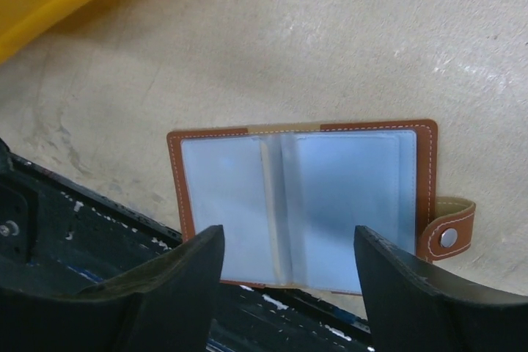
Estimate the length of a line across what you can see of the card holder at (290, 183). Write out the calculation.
Physical size ≈ 17.4 cm
Opposite edges: (181, 214), (474, 204)
Apparent size = √((474 − 181)² + (214 − 204)²) = 293 px
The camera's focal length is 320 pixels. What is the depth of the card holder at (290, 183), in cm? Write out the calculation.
Distance from the camera = focal length × physical size ÷ apparent size = 320 × 17.4 ÷ 293 = 19.0 cm
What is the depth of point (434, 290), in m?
0.074
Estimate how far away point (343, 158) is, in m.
0.165
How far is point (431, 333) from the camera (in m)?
0.069
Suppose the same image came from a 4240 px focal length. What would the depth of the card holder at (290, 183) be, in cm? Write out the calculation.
Distance from the camera = focal length × physical size ÷ apparent size = 4240 × 17.4 ÷ 293 = 251.8 cm
